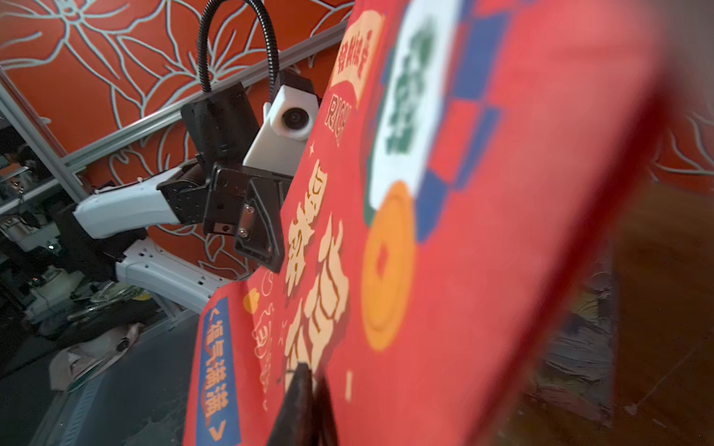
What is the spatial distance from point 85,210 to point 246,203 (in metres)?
0.310

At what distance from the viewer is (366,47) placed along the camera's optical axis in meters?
0.109

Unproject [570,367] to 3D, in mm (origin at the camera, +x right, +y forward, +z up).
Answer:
(217, 359, -136)

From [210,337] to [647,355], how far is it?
19.96 inches

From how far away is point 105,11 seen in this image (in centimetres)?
52.2

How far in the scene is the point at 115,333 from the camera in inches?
30.17

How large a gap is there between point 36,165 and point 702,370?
1.179 m

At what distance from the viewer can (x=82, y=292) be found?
106.8 centimetres

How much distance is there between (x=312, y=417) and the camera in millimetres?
82

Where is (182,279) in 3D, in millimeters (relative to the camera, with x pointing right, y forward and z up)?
(-266, 462, -79)

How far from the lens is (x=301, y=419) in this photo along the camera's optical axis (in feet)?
0.239

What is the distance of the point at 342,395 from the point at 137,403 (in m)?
0.745

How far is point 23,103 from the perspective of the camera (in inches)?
20.95

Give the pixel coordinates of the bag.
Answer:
(472,217)

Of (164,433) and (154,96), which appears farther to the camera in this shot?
(154,96)

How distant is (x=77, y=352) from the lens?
0.743 m

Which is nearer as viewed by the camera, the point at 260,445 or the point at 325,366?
the point at 325,366

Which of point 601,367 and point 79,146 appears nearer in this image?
point 601,367
